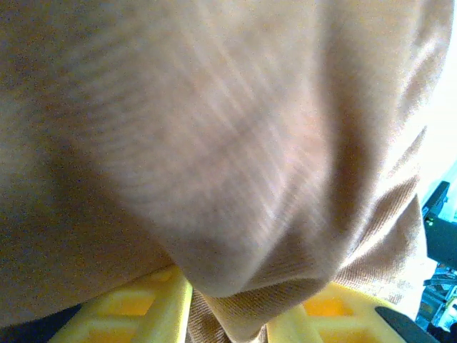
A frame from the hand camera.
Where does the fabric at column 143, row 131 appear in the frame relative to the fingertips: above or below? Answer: above
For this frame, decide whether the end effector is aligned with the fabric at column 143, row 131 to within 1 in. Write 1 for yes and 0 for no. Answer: 0
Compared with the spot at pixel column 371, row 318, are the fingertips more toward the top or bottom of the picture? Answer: top
